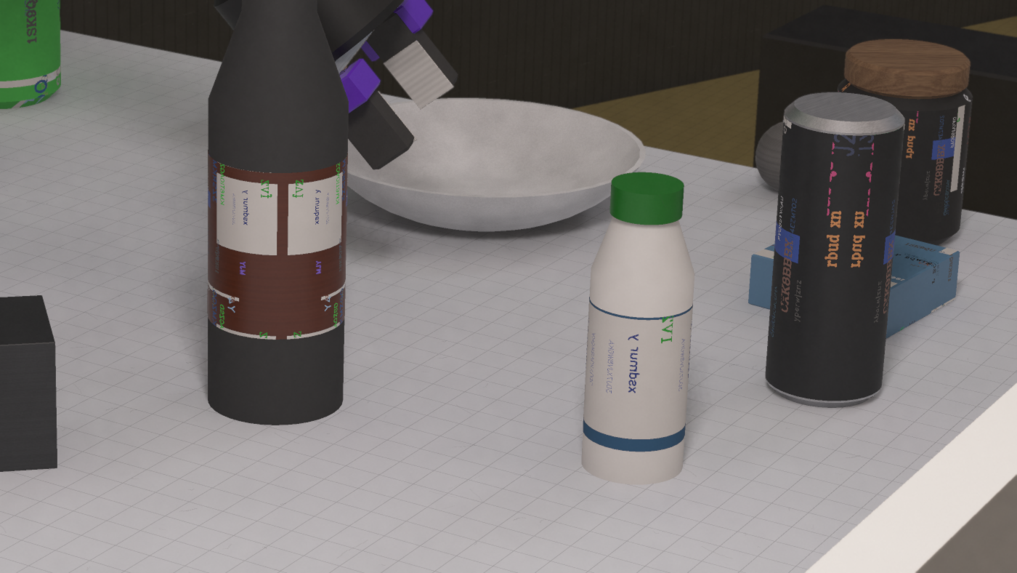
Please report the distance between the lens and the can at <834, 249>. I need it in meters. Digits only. 1.28
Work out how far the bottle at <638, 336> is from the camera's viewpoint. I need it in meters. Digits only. 1.20
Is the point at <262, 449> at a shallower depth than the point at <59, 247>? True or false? true
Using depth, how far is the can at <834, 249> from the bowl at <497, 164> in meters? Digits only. 0.36
